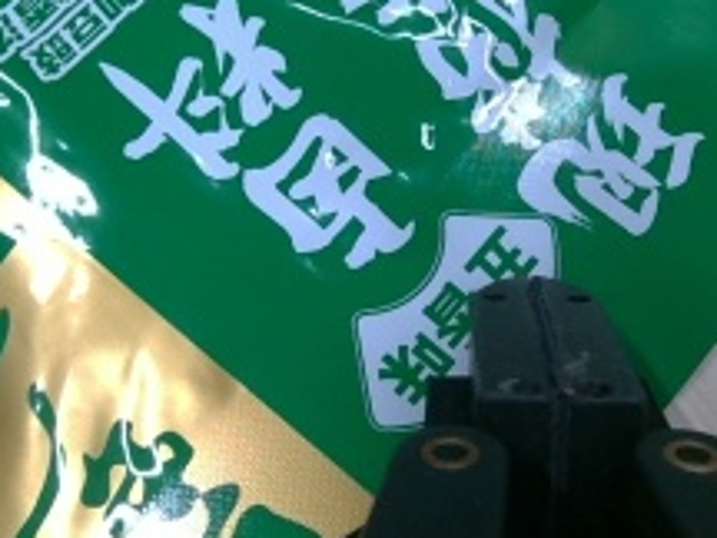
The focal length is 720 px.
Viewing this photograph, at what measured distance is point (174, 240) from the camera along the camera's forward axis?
0.117m

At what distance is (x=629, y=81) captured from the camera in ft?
0.323

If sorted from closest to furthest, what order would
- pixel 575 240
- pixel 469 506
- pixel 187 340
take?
pixel 469 506
pixel 575 240
pixel 187 340

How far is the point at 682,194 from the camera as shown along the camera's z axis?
104 mm

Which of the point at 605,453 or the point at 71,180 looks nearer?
the point at 605,453

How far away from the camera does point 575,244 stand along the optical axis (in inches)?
3.69

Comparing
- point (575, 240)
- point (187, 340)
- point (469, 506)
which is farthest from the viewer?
point (187, 340)

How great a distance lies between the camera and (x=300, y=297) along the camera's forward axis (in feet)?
0.378

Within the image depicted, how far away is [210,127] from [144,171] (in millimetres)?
12

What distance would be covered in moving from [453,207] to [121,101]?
55 millimetres

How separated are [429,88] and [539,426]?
0.067m

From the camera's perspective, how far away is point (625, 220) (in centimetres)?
10.3

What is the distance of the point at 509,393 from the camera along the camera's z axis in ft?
0.239

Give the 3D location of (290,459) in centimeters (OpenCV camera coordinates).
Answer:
(-1.0, 2.9, 10.9)

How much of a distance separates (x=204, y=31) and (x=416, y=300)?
0.189 ft

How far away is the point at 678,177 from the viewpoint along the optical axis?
10.2 cm

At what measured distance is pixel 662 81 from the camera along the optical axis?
98 millimetres

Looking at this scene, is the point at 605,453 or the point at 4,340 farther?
the point at 4,340

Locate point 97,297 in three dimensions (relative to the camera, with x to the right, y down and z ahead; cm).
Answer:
(-3.9, 0.4, 11.6)

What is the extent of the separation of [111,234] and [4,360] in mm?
24

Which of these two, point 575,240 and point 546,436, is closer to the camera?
point 546,436

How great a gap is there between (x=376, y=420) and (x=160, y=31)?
0.236ft

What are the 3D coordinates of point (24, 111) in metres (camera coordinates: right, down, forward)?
(-0.050, -0.024, 0.118)
